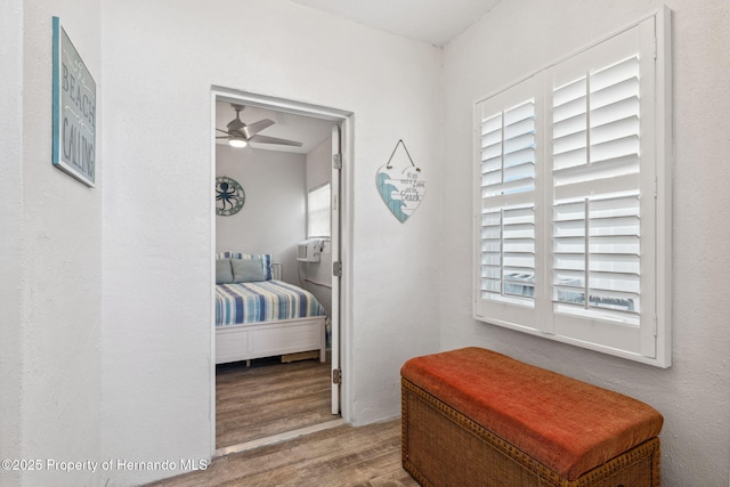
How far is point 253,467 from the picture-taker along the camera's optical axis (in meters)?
1.87

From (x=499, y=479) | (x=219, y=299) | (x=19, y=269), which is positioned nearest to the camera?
(x=19, y=269)

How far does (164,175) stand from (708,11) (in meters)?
2.42

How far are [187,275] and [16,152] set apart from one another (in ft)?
3.55

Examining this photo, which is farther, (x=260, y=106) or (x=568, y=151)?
(x=260, y=106)

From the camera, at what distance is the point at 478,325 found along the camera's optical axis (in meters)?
2.24

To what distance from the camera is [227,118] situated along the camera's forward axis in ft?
13.5

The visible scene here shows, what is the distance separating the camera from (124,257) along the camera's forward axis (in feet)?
5.65

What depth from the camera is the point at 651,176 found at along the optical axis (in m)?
1.36

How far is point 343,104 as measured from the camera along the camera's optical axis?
2271mm

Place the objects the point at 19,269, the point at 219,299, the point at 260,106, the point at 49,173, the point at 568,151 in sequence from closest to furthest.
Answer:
the point at 19,269 → the point at 49,173 → the point at 568,151 → the point at 260,106 → the point at 219,299

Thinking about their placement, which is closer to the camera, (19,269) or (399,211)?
(19,269)

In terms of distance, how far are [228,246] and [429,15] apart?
4407mm

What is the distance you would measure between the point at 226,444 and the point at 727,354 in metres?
2.42

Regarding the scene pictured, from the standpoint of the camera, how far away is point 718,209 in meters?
1.25

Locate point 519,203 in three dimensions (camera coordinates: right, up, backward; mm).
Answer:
(849, 219, -1903)

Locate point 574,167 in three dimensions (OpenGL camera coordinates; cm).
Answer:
(98, 36, -162)

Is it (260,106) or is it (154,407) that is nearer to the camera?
(154,407)

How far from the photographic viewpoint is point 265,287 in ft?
13.6

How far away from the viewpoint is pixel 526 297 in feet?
6.09

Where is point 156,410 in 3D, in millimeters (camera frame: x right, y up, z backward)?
(-1071, -857, -1782)

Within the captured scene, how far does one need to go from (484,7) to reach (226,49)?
1574 mm

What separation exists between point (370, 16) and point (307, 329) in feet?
9.18
